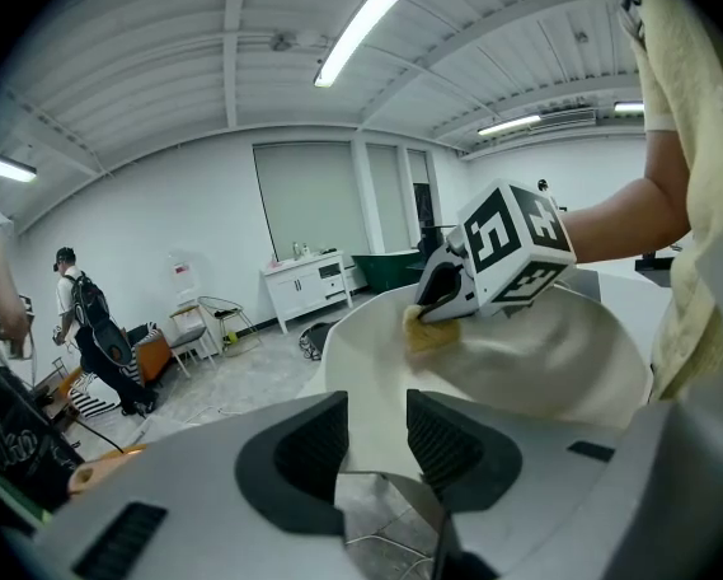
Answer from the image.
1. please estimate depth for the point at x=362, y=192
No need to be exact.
10 feet.
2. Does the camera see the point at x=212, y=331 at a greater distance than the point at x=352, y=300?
No.
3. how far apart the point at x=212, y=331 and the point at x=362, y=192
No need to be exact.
10 feet.
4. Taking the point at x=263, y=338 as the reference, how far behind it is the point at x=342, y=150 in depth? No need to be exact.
2 feet.
